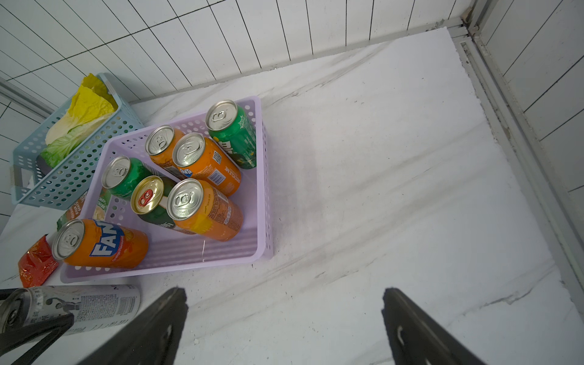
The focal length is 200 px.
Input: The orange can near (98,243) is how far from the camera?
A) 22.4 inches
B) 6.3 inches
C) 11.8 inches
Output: C
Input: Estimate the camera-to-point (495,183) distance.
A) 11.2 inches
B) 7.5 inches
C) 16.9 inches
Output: A
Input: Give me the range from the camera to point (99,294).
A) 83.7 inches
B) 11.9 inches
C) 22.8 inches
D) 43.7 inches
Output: B
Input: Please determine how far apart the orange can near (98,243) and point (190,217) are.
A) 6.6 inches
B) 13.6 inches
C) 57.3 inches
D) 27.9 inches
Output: A
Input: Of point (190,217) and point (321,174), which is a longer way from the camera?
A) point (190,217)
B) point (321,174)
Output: B
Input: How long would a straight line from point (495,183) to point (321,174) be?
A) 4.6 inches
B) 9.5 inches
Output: B
